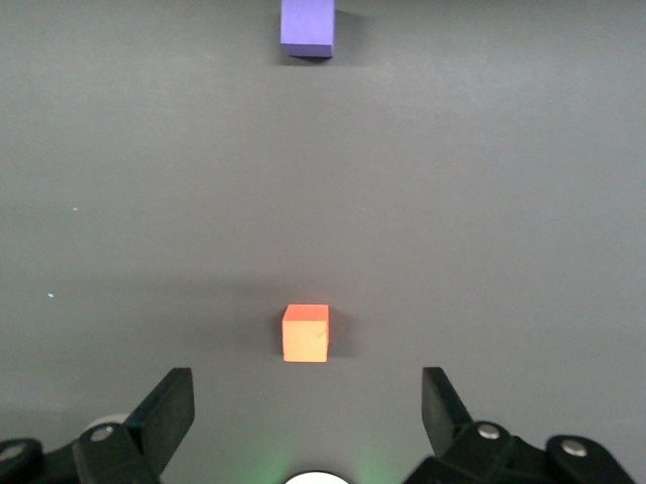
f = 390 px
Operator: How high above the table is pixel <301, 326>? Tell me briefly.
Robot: Pixel <301, 326> is 0.053 m above the table.
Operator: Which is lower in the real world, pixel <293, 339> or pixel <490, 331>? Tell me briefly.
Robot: Of pixel <293, 339> and pixel <490, 331>, pixel <490, 331> is lower.
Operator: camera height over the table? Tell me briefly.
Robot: The lens's height over the table is 0.556 m.
